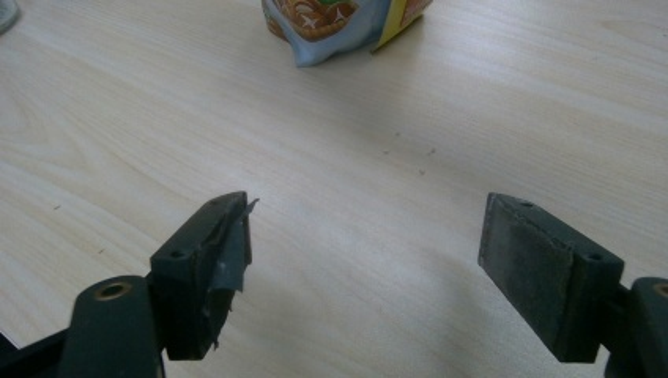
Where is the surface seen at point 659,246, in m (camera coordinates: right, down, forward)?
(0.113, 0.020, 0.118)

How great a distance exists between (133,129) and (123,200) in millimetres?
40

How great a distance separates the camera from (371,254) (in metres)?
0.126

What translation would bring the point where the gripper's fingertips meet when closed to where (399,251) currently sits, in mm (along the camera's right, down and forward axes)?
(15, 16, 13)

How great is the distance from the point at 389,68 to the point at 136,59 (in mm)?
142

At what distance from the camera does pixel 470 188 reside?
0.135 meters

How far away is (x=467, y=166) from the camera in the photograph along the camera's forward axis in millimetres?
140

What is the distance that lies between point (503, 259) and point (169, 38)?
0.677ft

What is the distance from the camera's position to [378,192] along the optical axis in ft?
0.452

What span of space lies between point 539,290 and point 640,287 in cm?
1.7

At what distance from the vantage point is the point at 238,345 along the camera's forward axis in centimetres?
11.5

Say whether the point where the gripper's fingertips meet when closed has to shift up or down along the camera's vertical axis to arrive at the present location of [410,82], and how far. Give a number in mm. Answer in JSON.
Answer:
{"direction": "up", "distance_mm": 58}

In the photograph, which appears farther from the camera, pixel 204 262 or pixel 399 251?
pixel 399 251

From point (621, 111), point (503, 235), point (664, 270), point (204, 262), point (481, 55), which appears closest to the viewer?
point (204, 262)

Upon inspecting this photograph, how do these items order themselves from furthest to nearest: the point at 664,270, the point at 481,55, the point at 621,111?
the point at 481,55 → the point at 621,111 → the point at 664,270

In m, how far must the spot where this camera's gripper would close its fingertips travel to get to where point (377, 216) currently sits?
0.022

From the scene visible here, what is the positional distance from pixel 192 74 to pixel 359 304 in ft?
0.476

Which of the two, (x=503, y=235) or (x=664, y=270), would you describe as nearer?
(x=503, y=235)

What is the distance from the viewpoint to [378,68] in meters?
0.171

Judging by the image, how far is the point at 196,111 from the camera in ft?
0.552

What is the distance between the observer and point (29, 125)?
0.174 metres

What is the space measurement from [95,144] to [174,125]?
0.039 meters

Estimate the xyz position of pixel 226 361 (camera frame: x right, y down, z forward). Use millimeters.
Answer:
(-35, 57, 113)

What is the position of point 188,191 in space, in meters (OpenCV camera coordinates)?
(-0.062, 0.001, 0.146)

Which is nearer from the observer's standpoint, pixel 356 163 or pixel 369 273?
pixel 369 273

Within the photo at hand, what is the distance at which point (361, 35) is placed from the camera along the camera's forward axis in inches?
6.21

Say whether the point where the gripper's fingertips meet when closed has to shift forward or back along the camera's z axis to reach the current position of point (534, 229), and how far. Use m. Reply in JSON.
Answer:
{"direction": "back", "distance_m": 0.038}
